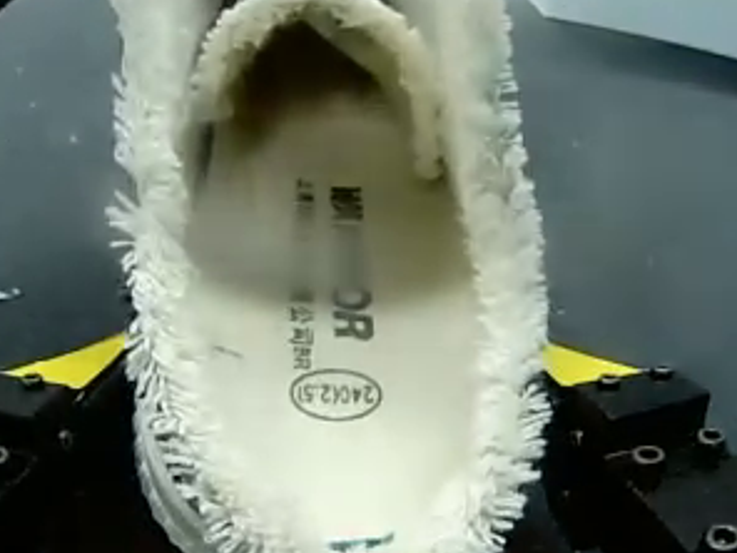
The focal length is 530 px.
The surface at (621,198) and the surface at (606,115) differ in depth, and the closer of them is the surface at (621,198).
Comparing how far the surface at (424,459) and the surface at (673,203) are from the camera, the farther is the surface at (673,203).
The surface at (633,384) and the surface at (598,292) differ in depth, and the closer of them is the surface at (633,384).
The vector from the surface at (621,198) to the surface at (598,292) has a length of 6 cm.
